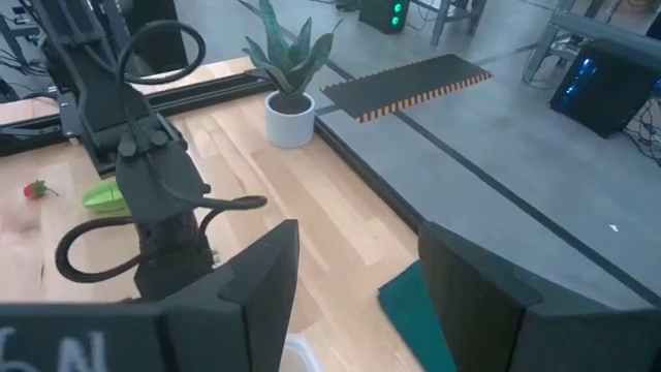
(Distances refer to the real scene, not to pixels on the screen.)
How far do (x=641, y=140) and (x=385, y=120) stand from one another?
182.8cm

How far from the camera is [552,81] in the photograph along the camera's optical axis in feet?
9.78

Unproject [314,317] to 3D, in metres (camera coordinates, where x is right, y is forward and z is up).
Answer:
(-0.019, 0.420, -0.167)

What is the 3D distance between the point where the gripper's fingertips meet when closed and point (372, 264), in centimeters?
38.9

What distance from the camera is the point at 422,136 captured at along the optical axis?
88.22 inches

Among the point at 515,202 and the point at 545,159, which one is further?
the point at 545,159

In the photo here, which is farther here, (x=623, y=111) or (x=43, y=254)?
(x=623, y=111)

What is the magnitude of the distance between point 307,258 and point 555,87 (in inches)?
128.40

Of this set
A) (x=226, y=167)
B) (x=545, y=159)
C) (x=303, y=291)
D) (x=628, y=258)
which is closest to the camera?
(x=303, y=291)

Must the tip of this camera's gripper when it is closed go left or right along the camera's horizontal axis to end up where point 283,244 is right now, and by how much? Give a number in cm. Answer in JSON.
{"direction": "left", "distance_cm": 2.2}

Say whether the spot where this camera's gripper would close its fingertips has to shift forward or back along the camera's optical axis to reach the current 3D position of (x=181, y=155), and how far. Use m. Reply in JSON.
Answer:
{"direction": "forward", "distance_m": 0.169}

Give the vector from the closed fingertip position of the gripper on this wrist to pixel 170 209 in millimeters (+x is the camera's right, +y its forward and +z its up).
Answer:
(-135, 154, -1)

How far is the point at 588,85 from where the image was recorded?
2.39 meters

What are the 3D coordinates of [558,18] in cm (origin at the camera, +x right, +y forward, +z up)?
(180.0, 262.0, 130.8)

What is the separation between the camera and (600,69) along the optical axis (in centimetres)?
229.6

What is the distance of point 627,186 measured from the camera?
2020 millimetres

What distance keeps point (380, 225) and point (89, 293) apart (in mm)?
408

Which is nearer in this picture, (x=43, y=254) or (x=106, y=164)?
(x=106, y=164)

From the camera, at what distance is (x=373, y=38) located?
3418 millimetres

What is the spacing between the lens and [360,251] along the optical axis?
19.53 inches

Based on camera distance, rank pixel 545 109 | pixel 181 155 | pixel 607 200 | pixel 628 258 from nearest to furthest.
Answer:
pixel 181 155 < pixel 628 258 < pixel 607 200 < pixel 545 109

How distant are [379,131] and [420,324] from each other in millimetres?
1921

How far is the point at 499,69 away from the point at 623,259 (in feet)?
6.72

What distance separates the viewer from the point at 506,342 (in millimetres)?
63

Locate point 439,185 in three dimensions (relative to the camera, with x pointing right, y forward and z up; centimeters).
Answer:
(62.7, 191.9, -0.6)

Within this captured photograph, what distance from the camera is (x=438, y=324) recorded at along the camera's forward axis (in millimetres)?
410

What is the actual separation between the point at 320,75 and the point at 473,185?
1.52 meters
